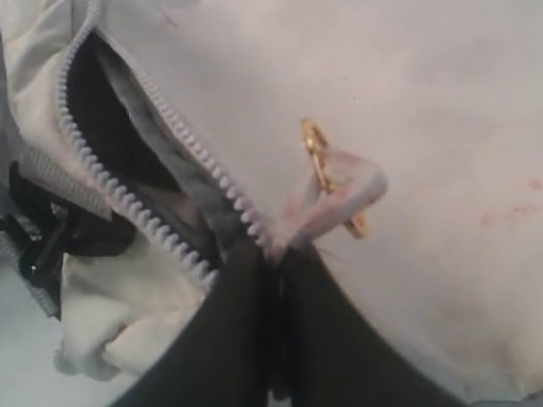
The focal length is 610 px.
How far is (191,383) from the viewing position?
7.5cm

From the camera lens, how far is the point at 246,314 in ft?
0.301

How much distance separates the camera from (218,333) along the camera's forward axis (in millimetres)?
87

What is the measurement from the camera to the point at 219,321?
0.294ft

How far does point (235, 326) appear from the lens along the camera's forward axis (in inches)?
3.48

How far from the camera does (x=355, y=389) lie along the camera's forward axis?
0.073m

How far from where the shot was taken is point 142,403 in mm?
71

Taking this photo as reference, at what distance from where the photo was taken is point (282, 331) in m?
0.107

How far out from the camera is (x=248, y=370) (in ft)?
0.260

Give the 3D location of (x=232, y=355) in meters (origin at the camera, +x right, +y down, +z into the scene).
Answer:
(-0.005, 0.020, 0.081)

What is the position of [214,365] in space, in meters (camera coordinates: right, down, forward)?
(-0.007, 0.020, 0.079)
